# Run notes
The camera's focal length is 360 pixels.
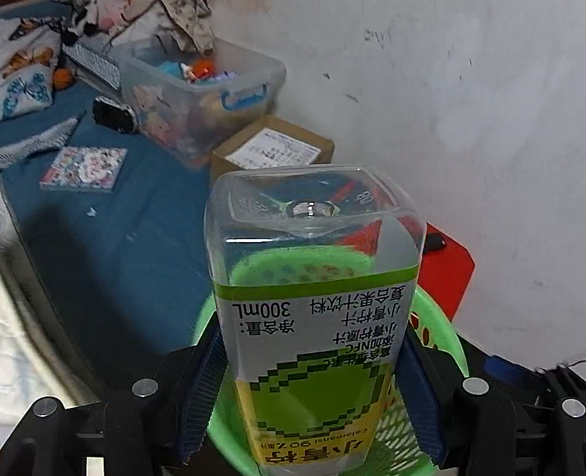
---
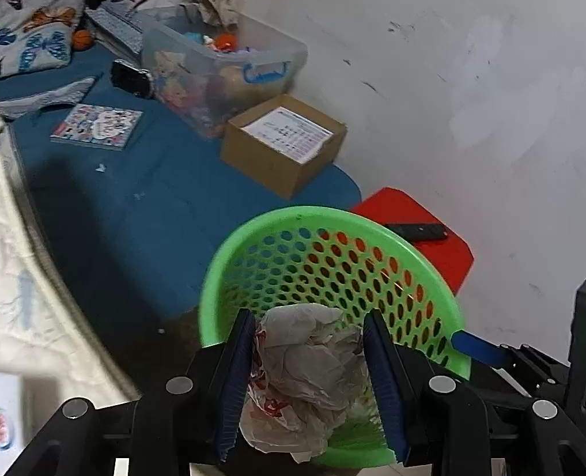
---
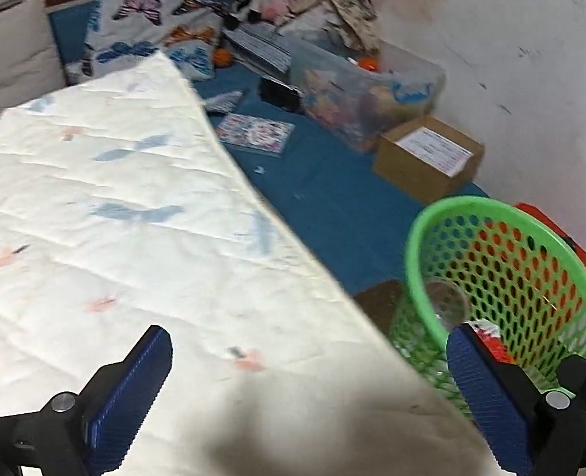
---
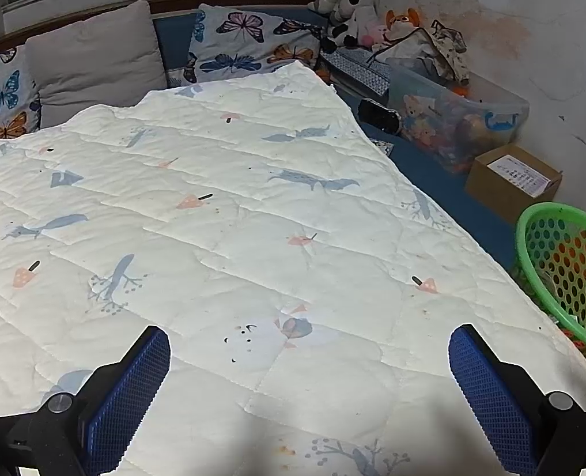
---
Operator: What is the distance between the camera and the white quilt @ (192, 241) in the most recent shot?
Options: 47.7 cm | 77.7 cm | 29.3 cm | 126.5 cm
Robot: 29.3 cm
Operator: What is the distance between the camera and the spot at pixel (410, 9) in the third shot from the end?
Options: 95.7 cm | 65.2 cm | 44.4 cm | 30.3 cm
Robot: 65.2 cm
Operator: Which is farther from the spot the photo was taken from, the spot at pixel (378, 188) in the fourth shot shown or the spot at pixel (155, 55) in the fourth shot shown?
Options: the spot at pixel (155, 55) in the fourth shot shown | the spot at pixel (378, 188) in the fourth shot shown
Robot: the spot at pixel (155, 55) in the fourth shot shown
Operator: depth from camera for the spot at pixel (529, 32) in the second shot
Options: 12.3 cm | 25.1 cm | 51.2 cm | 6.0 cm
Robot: 51.2 cm
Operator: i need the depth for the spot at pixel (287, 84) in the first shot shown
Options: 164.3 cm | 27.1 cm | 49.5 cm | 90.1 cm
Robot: 90.1 cm
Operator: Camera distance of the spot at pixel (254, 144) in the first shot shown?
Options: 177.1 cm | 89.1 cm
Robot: 89.1 cm
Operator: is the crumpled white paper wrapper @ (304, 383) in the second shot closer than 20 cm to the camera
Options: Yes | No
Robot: Yes
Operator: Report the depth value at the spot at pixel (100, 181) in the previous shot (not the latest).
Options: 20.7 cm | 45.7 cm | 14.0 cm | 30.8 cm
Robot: 30.8 cm
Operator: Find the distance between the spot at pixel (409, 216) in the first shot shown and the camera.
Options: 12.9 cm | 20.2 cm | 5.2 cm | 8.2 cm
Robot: 8.2 cm
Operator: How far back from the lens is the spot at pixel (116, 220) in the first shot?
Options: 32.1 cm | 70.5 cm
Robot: 70.5 cm
